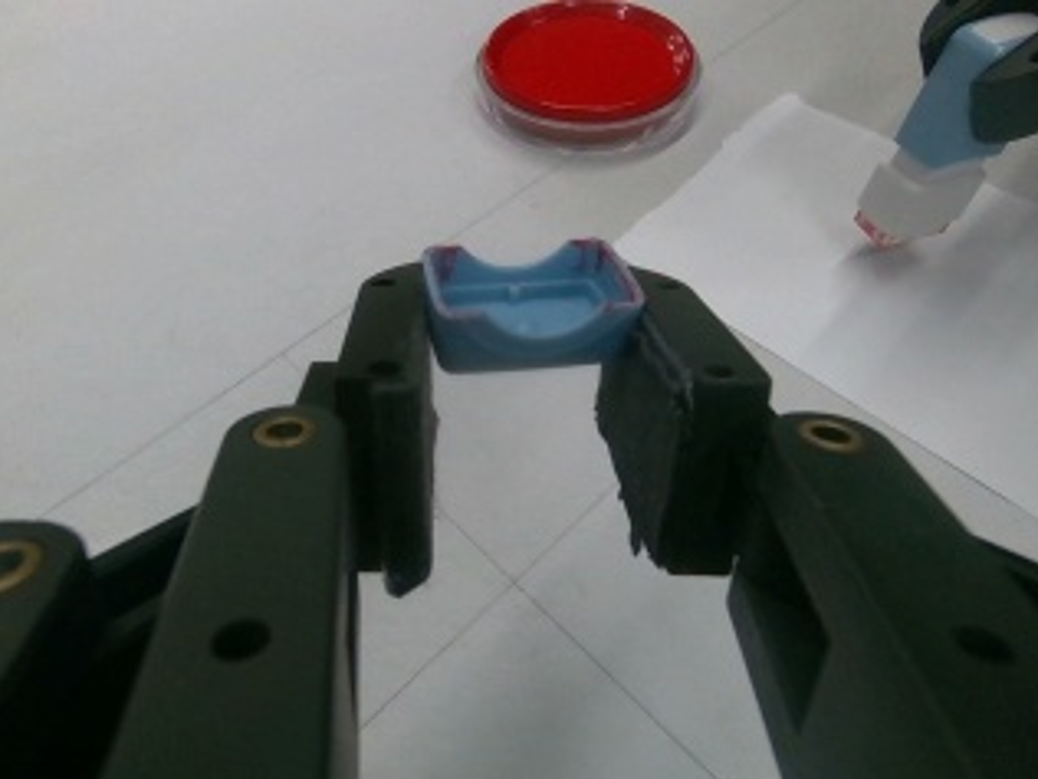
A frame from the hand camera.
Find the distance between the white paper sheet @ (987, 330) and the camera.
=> Roughly 7.7 inches.
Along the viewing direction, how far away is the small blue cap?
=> Roughly 4.3 inches.
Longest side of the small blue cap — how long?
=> Roughly 1.2 inches.
